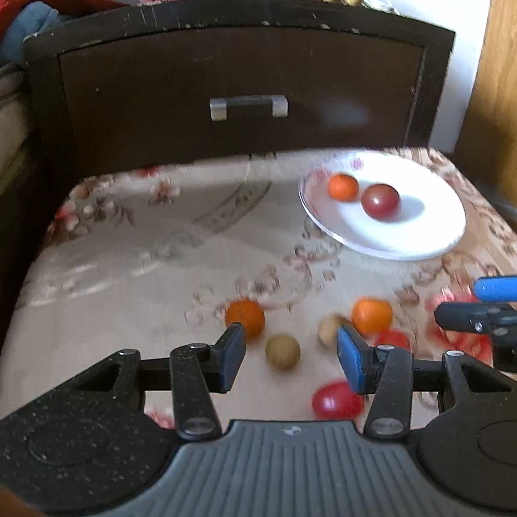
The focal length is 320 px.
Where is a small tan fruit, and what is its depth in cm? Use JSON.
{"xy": [283, 351], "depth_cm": 21.7}
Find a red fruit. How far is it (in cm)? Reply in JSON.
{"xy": [337, 401], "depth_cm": 18.5}
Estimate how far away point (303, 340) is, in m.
0.245
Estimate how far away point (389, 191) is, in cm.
31.5
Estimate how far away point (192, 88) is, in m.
0.322
